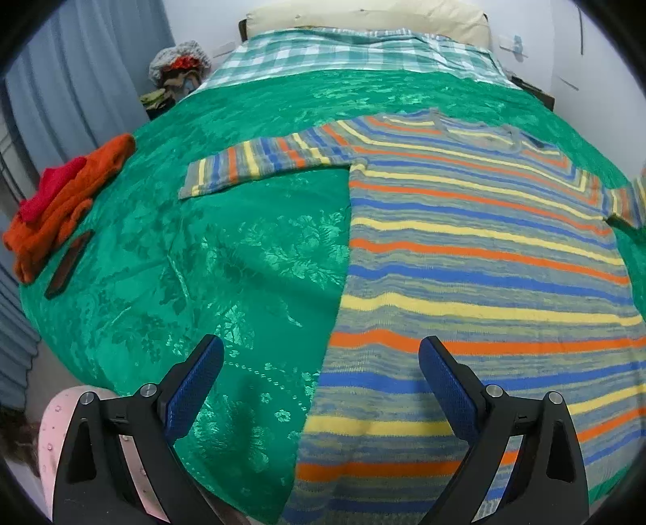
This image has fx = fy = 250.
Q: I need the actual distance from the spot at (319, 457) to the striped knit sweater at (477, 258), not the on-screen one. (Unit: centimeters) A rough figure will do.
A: From the spot at (319, 457) to the striped knit sweater at (477, 258) it is 18 cm.
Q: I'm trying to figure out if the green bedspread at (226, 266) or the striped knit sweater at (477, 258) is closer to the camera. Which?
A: Of the green bedspread at (226, 266) and the striped knit sweater at (477, 258), the shallower in depth is the striped knit sweater.
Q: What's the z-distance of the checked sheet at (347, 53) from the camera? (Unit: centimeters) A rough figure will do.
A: The camera sees the checked sheet at (347, 53) at a depth of 93 cm.
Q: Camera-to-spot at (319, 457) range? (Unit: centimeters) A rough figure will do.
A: The distance from the camera to the spot at (319, 457) comes out to 10 cm.
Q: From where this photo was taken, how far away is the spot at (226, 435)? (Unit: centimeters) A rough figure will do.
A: The distance from the camera to the spot at (226, 435) is 12 cm.
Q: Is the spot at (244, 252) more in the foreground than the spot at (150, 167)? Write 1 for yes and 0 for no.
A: 1
